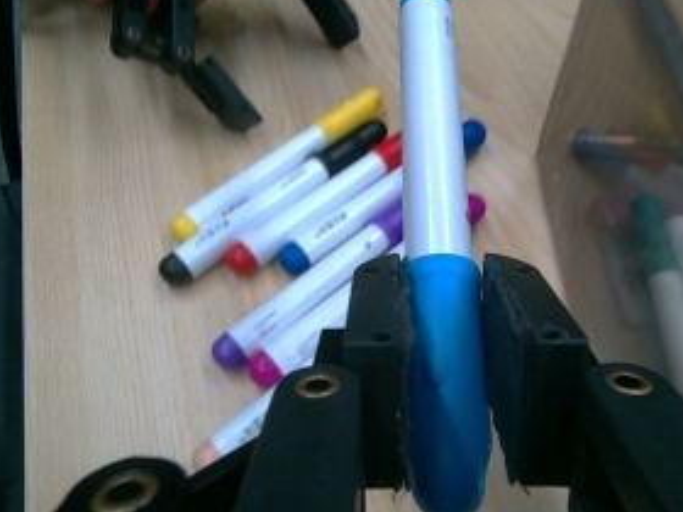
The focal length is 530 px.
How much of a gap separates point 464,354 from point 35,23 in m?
0.361

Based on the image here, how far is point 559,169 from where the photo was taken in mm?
247

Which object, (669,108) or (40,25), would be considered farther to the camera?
(40,25)

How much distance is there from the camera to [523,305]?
8.1cm

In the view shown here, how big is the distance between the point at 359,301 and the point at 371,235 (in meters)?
0.153

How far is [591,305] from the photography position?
0.210m

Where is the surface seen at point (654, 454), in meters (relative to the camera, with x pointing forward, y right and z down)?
(0.054, 0.034, 0.022)

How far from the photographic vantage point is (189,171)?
0.279 m

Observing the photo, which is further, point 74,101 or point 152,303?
point 74,101

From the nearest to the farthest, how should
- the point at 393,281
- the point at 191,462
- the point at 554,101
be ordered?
the point at 393,281
the point at 191,462
the point at 554,101

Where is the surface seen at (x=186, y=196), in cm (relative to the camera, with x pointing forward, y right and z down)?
(27.0, -7.5, -2.9)

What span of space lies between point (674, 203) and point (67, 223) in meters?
0.251

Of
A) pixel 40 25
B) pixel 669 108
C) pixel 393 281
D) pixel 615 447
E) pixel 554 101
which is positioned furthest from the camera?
pixel 40 25

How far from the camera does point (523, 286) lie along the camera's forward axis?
0.088 m

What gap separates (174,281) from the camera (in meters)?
0.235

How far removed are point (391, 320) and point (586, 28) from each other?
18.7cm

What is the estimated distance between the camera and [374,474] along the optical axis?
0.252 ft

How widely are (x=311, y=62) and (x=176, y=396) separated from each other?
214mm

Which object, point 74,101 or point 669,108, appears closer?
point 669,108

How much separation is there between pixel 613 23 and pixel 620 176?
53mm

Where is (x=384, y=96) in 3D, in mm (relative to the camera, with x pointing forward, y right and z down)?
(314, 26, -95)

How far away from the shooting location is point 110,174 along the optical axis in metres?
0.277

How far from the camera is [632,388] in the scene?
0.222ft
